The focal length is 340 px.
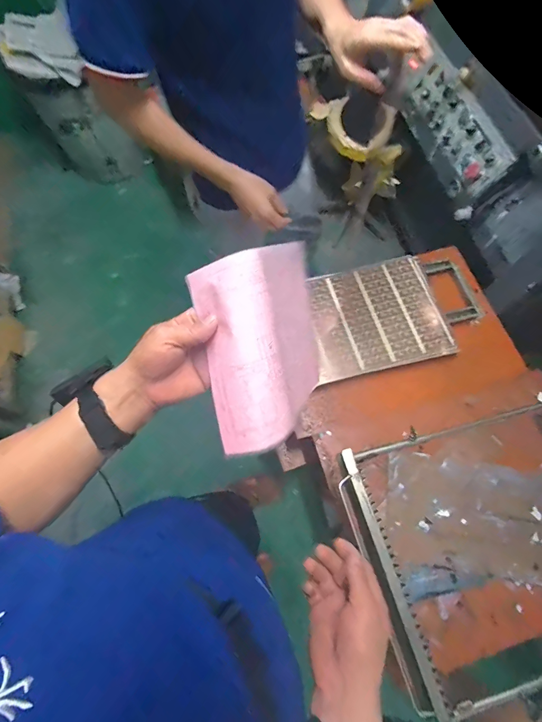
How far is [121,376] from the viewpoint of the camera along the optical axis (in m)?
0.38

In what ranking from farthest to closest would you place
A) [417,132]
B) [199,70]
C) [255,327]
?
[417,132] → [199,70] → [255,327]

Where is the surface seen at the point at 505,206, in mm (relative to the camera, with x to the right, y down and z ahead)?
(598, -396, 879)

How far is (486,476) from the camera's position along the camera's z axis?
81.9cm

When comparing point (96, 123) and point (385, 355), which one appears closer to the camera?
point (385, 355)

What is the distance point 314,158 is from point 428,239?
0.61m

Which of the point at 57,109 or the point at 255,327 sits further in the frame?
the point at 57,109

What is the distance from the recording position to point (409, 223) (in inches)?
60.04

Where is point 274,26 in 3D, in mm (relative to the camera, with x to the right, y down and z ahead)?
(8, -640, 659)

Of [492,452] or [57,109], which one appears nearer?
[492,452]

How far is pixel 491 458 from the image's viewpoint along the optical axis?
0.83 metres

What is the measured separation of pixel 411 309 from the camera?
929mm

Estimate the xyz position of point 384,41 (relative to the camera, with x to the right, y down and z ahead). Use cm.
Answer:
(17.6, -49.6, 53.4)

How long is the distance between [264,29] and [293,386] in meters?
0.70

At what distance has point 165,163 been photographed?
70.02 inches

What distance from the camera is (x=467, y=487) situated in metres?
0.82

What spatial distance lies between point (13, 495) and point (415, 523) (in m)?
0.77

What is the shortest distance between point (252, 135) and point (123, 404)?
0.73 meters

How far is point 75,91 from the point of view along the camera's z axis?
1.49 metres

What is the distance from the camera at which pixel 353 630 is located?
36.2 cm

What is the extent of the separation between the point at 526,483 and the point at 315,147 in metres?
1.44

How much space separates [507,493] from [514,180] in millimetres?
759

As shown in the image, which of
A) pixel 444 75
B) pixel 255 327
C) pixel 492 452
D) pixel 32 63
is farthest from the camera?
pixel 32 63
